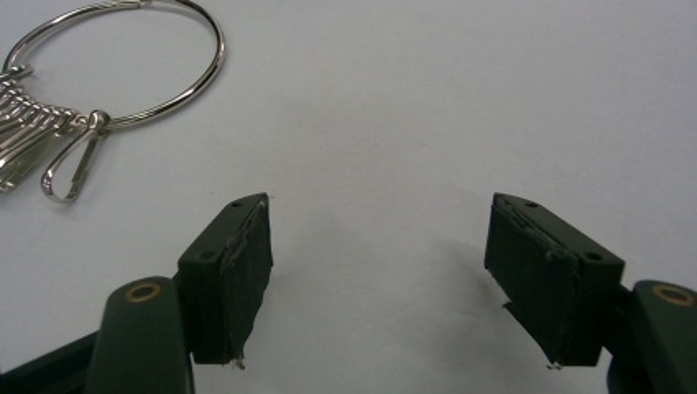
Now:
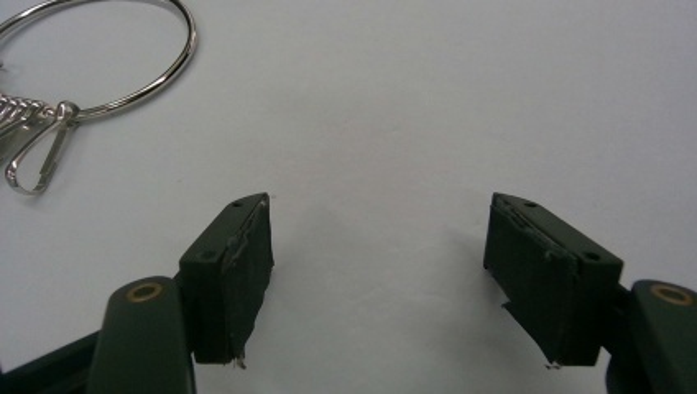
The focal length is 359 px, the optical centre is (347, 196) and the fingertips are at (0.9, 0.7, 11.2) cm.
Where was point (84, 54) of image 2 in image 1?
[113, 63]
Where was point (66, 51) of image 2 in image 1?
[96, 59]
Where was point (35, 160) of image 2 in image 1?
[68, 168]
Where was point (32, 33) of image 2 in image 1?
[61, 40]
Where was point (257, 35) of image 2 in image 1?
[284, 47]
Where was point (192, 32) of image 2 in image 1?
[221, 43]
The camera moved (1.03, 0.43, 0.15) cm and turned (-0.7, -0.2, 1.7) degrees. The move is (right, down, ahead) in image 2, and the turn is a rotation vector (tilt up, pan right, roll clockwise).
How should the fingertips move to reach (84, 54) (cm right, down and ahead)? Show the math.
Same point in image 1: (113, 63)
Lens distortion: small
Corrected for the turn = (113, 63) rotated by (0.7, 0.2, -1.7) degrees = (110, 65)
Disparity in x = 110 - 84 = 26 px
Pixels from centre = 110 - 347 = -237 px
Depth = (focal length × move right - pixels from centre × move ahead) / disparity = (359 × 1.03 - (-237) × 0.15) / 26 = (369.77 - (-35.55)) / 26 = 405.32 / 26 = 15.6 cm
Right of the camera ≈ -11.6 cm
Down from the camera ≈ -6.2 cm
Offset = (right, down, depth) - fingertips = (-11.6, -6.2, 15.6) - (0.9, 0.7, 11.2) = (-12.5, -6.9, 4.4) cm
Would the fingertips close on that exact spot? no
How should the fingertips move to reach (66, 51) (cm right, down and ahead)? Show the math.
Same point in image 1: (96, 59)
Lens distortion: small
Corrected for the turn = (96, 59) rotated by (0.7, 0.2, -1.7) degrees = (93, 62)
Disparity in x = 93 - 66 = 27 px
Pixels from centre = 93 - 347 = -254 px
Depth = (focal length × move right - pixels from centre × move ahead) / disparity = (359 × 1.03 - (-254) × 0.15) / 27 = (369.77 - (-38.1)) / 27 = 407.87 / 27 = 15.1 cm
Right of the camera ≈ -12.0 cm
Down from the camera ≈ -6.2 cm
Offset = (right, down, depth) - fingertips = (-12.0, -6.2, 15.1) - (0.9, 0.7, 11.2) = (-12.9, -6.9, 3.9) cm
Would the fingertips close on that exact spot? no
